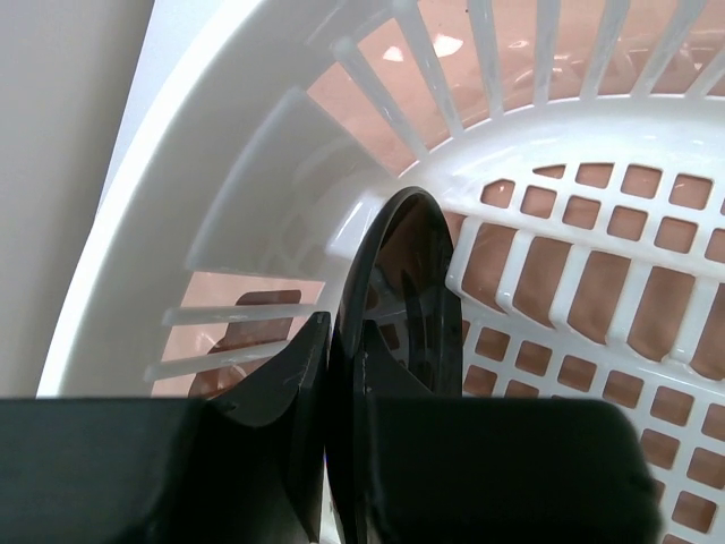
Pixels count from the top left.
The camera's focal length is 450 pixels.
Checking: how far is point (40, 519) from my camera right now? Approx. 0.029m.
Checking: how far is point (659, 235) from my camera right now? Approx. 0.217m.
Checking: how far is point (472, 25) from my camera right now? Approx. 0.147m.
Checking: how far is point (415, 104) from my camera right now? Approx. 0.178m.
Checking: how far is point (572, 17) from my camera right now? Approx. 0.152m.
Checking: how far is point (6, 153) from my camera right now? Approx. 0.301m.
